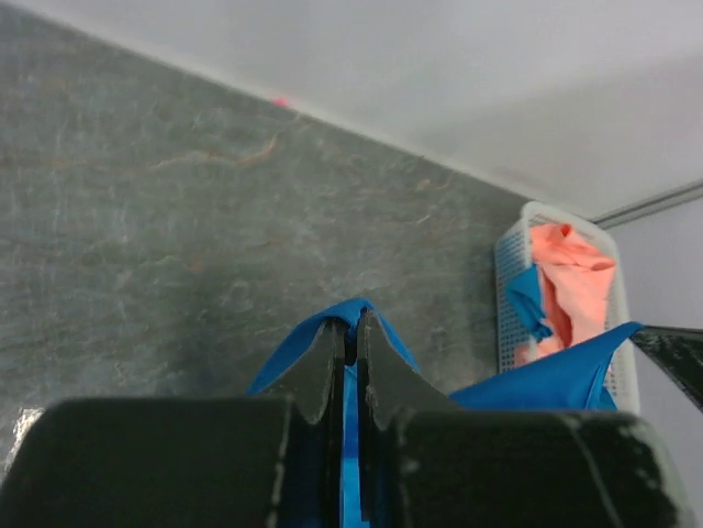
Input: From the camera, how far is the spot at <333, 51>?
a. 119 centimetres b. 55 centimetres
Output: b.
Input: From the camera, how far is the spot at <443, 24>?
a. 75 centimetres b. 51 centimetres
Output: b.
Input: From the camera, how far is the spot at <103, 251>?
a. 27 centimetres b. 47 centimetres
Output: b.
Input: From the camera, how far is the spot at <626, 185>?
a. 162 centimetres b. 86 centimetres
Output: b.
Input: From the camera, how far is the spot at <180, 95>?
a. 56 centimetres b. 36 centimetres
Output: a.
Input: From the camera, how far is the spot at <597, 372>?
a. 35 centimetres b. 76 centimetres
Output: a.
